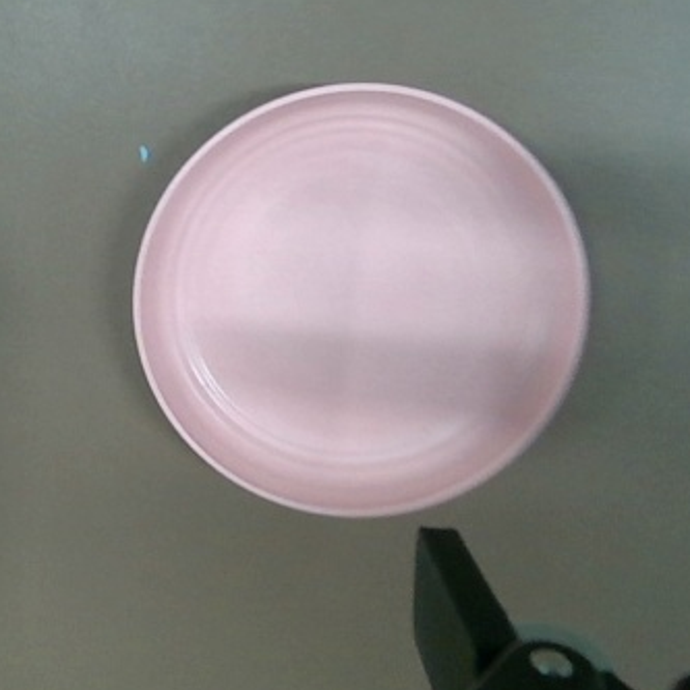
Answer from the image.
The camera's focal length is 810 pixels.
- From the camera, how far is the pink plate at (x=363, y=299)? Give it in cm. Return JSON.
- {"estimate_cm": 37.8}
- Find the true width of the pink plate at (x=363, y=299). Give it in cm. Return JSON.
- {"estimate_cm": 20.3}
